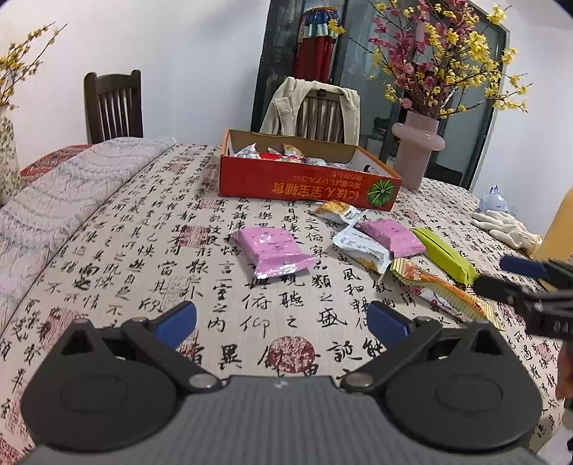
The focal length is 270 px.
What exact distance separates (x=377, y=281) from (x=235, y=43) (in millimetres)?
1857

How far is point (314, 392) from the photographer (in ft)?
0.18

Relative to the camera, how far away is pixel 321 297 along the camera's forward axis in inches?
10.38

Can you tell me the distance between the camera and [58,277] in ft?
0.69

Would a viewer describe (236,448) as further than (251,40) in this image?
No

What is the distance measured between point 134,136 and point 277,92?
704mm

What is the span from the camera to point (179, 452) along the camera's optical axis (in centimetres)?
3.5

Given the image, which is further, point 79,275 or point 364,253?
point 364,253

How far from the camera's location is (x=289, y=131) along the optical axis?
123.6 centimetres

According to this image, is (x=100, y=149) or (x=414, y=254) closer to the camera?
(x=414, y=254)

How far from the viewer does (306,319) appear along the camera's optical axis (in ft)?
0.78

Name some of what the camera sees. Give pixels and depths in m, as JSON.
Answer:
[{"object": "orange cardboard box", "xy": [308, 186], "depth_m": 0.426}, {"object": "folded blanket", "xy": [54, 200], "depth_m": 0.305}]

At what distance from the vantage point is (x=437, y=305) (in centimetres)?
27.1

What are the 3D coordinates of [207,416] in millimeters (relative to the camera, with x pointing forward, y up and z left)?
(46, -38, 16)

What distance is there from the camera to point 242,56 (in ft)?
5.02

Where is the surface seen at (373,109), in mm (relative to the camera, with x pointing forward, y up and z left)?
(2201, 1193, -849)

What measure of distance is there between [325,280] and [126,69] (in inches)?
48.74

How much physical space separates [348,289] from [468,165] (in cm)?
278.2
